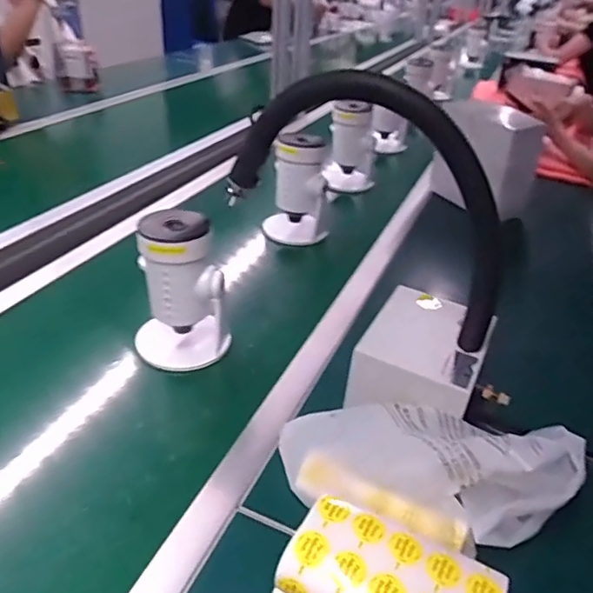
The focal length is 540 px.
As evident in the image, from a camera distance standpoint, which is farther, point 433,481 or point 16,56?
point 16,56

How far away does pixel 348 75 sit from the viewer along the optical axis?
498mm

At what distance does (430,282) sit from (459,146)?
2.389 ft

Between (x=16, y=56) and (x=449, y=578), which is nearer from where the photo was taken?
(x=449, y=578)

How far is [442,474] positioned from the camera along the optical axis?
1.596 feet

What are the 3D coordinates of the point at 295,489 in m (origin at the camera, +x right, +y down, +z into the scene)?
(-0.001, 0.191, 0.537)

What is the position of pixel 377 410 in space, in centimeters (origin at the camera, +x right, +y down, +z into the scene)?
(8.2, 11.5, 54.4)

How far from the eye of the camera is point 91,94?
168.8 cm

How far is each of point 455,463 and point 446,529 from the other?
0.193 feet

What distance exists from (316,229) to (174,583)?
651 mm

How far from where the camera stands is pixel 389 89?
490 millimetres

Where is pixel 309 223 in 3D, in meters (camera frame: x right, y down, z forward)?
(0.024, -0.133, 0.976)

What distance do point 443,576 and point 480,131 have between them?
888mm

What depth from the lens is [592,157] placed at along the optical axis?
3.776 feet

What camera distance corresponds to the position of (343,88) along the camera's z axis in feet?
1.673

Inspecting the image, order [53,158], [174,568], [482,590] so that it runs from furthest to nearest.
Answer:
[53,158] → [174,568] → [482,590]

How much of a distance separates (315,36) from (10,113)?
5.638 feet

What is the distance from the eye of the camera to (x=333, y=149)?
117.0 cm

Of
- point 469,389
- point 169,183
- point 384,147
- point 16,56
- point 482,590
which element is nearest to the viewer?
point 482,590

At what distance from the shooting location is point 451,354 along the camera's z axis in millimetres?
591

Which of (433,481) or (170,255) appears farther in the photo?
(170,255)

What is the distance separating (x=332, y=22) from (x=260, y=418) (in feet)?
7.971

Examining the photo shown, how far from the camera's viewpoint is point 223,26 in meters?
2.641
